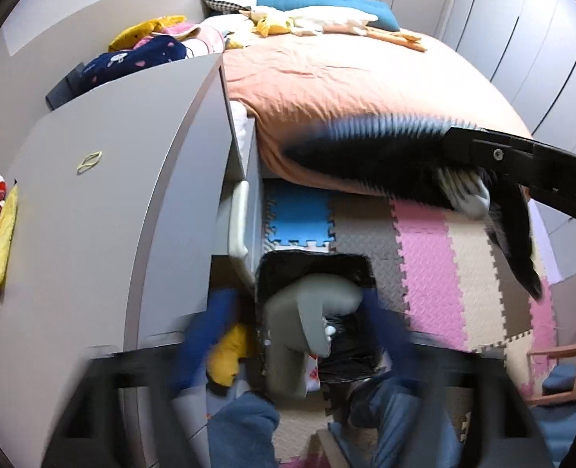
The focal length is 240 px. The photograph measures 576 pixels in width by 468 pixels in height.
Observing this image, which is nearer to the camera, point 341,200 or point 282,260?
point 282,260

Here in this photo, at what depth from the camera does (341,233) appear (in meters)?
0.973

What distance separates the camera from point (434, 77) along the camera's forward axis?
0.839 meters

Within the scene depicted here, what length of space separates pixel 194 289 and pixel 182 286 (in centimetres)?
3.6

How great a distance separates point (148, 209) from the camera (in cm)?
15.7

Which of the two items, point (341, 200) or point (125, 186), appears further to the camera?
point (341, 200)

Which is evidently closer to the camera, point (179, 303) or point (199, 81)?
point (179, 303)

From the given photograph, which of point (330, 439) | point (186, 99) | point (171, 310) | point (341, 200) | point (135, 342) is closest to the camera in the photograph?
point (135, 342)

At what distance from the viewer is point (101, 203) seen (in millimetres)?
159

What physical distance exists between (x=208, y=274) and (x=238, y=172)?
297 mm

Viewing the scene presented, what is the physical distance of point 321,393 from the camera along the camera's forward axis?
68.8 centimetres

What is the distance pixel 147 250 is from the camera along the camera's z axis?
155 mm

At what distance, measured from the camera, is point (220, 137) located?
351 mm

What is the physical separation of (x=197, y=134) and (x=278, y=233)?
2.445 feet

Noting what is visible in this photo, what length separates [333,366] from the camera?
629mm

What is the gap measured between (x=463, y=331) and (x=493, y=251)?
0.478m

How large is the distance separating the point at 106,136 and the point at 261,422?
2.241ft

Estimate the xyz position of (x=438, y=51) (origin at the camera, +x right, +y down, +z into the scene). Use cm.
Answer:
(103.6, -129.0, 107.3)

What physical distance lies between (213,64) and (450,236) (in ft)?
3.726

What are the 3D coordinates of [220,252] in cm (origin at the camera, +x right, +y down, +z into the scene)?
(-13.9, 3.9, 48.8)

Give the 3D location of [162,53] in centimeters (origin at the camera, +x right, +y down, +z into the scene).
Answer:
(-28.4, -40.2, 37.3)

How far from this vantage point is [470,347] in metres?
0.714

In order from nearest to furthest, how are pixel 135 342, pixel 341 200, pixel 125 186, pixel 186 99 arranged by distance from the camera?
pixel 135 342, pixel 125 186, pixel 186 99, pixel 341 200
